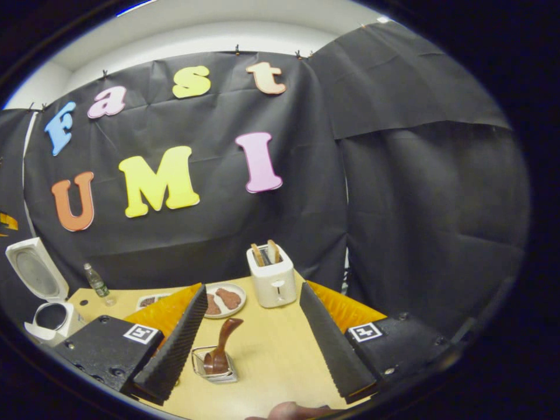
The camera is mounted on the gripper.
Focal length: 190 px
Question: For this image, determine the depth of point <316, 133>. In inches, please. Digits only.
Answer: 36.7

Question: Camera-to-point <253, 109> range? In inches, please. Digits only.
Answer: 33.0

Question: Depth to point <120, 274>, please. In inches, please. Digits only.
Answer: 24.5

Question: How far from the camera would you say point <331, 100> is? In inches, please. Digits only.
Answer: 35.1

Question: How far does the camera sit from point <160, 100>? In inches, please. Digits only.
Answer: 25.9

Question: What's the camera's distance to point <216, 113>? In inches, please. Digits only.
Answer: 30.7

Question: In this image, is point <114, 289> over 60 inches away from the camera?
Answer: No

